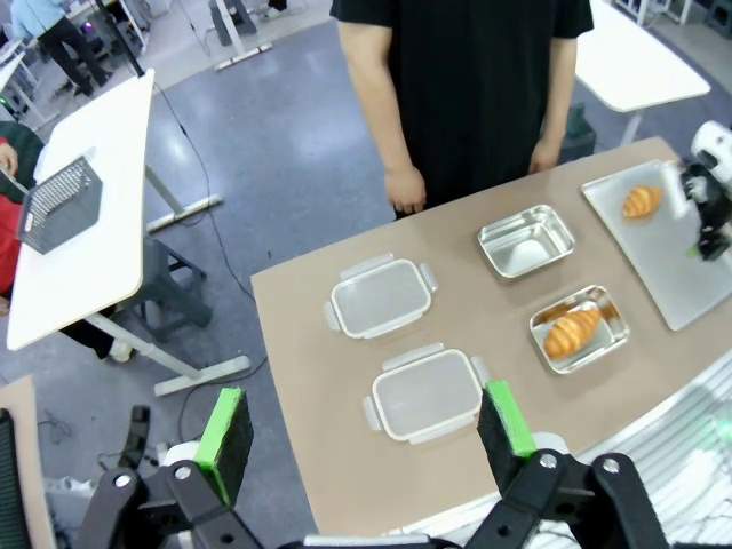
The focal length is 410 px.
<question>please estimate depth for point (644, 176)</question>
<answer>about 0.89 m</answer>
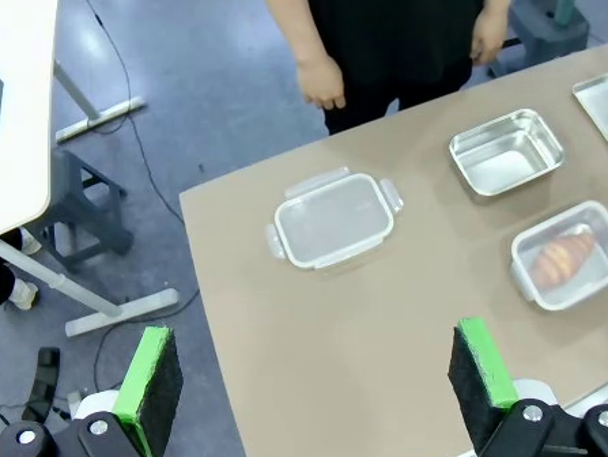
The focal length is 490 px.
<question>please estimate depth for point (391, 155)</question>
<answer>about 0.87 m</answer>
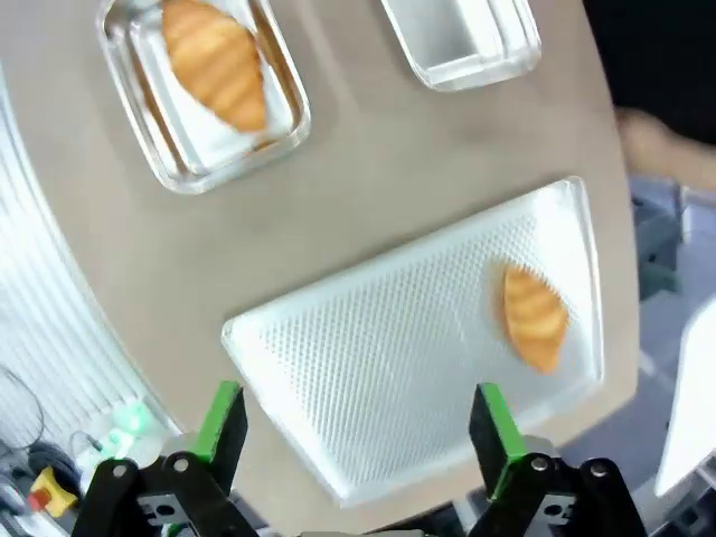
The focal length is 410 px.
<question>please estimate depth for point (272, 219)</question>
<answer>about 0.36 m</answer>
